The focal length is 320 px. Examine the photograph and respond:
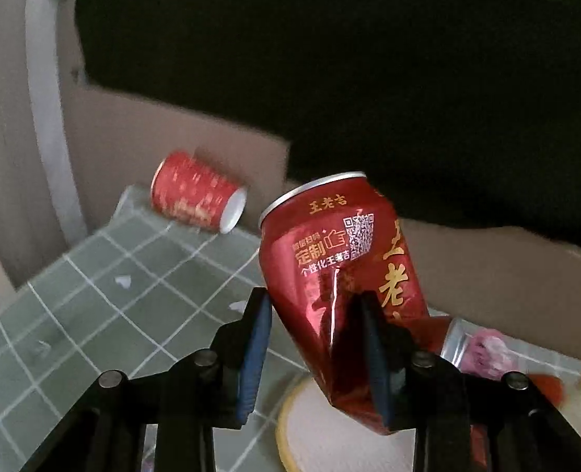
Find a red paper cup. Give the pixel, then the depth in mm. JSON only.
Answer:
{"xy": [199, 199], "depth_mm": 304}

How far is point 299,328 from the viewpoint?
11.2 centimetres

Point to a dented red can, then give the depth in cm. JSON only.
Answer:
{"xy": [346, 278], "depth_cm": 11.2}

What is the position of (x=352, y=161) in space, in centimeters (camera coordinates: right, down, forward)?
(5.0, -6.1, 25.2)

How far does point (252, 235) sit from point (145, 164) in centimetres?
20.2

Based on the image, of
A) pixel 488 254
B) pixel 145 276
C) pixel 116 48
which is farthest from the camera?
pixel 116 48

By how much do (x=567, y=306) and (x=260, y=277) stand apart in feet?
0.990

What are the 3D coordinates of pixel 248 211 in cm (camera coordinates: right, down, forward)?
(-4.5, -2.7, 34.8)

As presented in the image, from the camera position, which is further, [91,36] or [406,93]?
[91,36]

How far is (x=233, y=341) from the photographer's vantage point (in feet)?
0.291

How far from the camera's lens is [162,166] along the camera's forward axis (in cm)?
30.7

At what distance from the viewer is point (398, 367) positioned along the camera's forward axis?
0.246 ft

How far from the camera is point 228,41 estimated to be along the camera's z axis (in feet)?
0.795

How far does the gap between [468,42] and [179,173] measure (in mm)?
279

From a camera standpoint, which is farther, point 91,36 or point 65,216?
point 65,216

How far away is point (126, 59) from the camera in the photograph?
313 millimetres

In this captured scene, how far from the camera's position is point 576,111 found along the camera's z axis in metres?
0.139

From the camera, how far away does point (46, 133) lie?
0.461 metres

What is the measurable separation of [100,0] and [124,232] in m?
0.304
